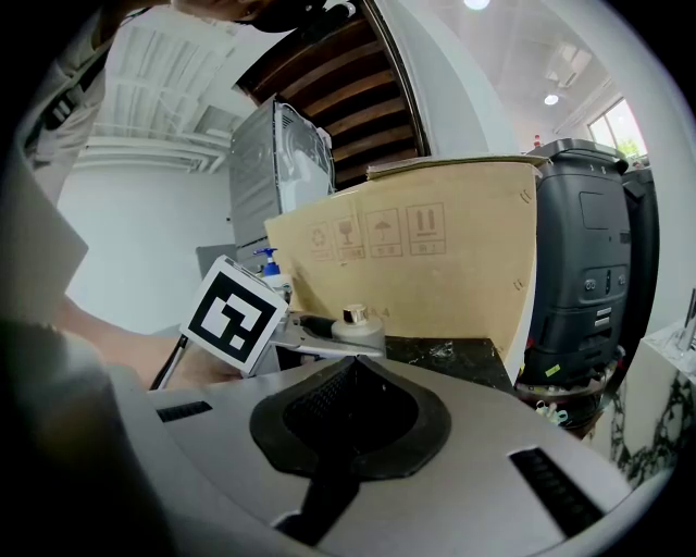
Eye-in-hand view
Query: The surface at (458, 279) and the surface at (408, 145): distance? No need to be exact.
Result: 190 centimetres
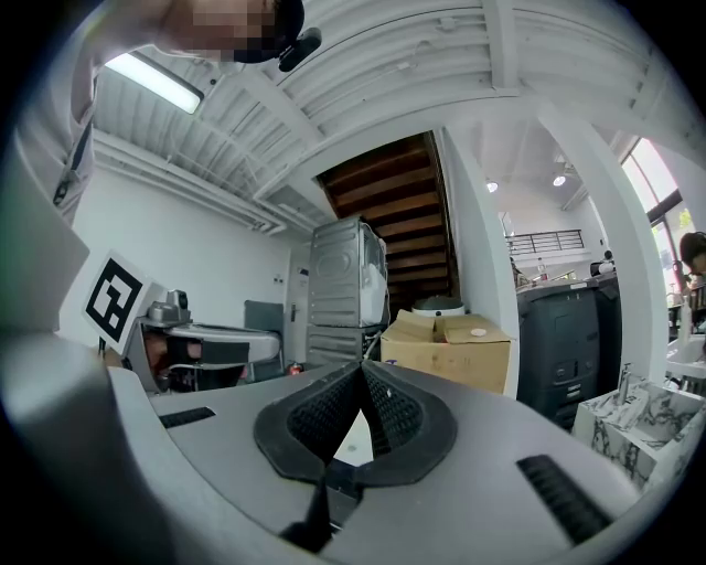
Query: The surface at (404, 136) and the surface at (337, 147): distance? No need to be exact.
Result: 59 centimetres
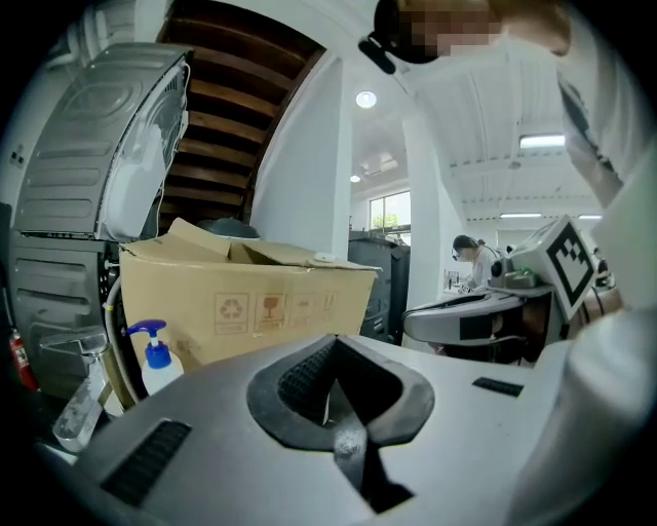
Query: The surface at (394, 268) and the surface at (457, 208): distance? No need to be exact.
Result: 349 centimetres
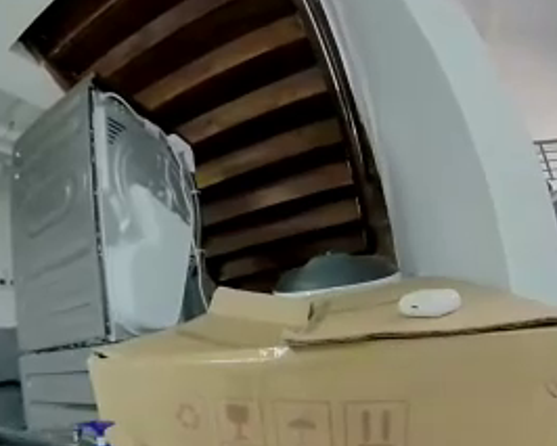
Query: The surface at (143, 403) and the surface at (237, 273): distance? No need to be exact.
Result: 230 centimetres
